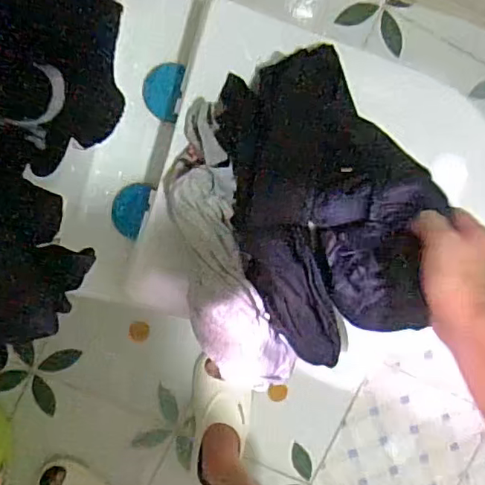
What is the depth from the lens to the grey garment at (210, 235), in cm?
58.7
